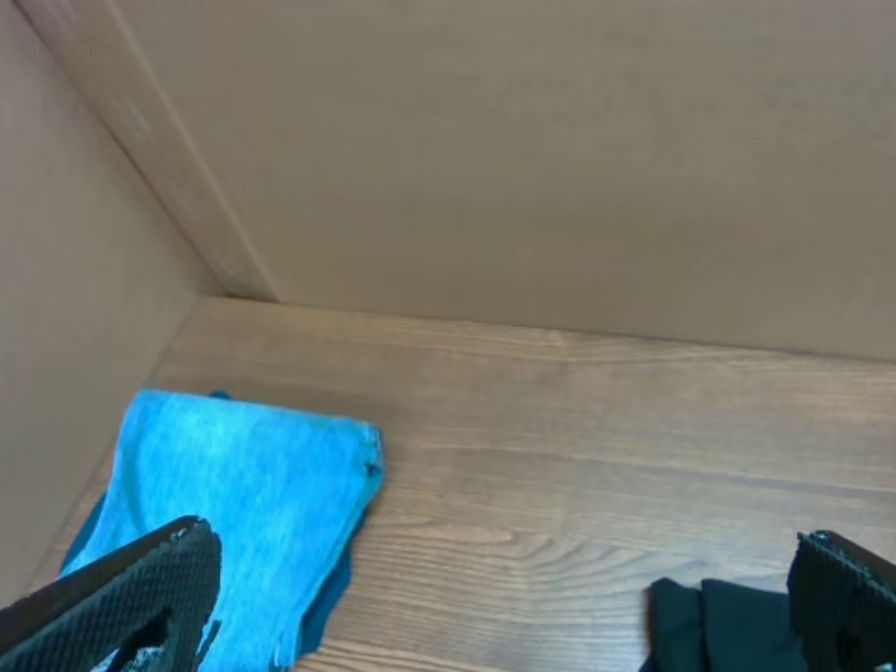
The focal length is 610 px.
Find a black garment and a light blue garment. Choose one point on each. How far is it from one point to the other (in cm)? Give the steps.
Black garment: at (721, 631), depth ≈ 51.8 cm
Light blue garment: at (269, 469), depth ≈ 55.5 cm
Difference in the image plane ≈ 42.4 cm
Depth difference = 55.5 - 51.8 = 3.7 cm
Straight-line distance = √(difference in the image plane² + depth difference²) = √(42.4² + 3.7²) = 42.6 cm
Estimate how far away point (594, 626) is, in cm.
55.0
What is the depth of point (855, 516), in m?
0.59
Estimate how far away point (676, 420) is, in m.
0.67
